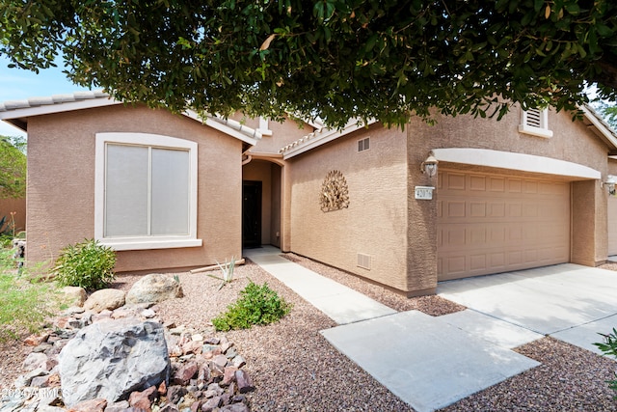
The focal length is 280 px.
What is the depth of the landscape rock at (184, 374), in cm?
263.3
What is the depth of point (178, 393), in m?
2.434
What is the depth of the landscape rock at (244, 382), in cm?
252.1
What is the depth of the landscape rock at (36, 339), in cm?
319.9
